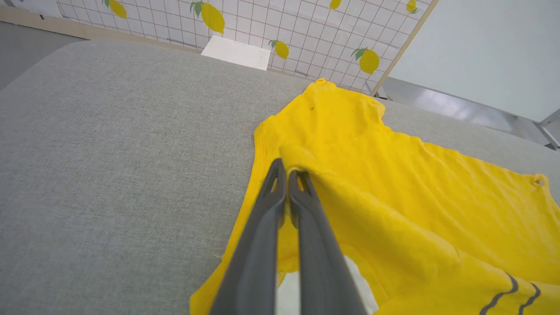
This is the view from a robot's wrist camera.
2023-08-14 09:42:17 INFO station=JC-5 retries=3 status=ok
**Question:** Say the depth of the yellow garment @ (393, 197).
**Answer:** About 23.6 centimetres.

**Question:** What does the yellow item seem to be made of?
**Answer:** Soft fabric

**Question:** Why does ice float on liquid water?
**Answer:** Ice floats because it is less dense than liquid water.

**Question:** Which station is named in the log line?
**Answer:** JC-5

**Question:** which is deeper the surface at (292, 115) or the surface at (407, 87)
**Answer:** The surface at (407, 87).

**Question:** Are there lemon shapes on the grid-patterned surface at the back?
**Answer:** Yes, several lemon shapes appear on the grid pattern.

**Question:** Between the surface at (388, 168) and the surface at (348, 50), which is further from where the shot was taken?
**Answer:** The surface at (348, 50).

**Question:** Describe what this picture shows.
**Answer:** A dark gripper is holding part of a yellow piece of clothing that is spread on a grey surface, with a lemon-patterned grid behind it.

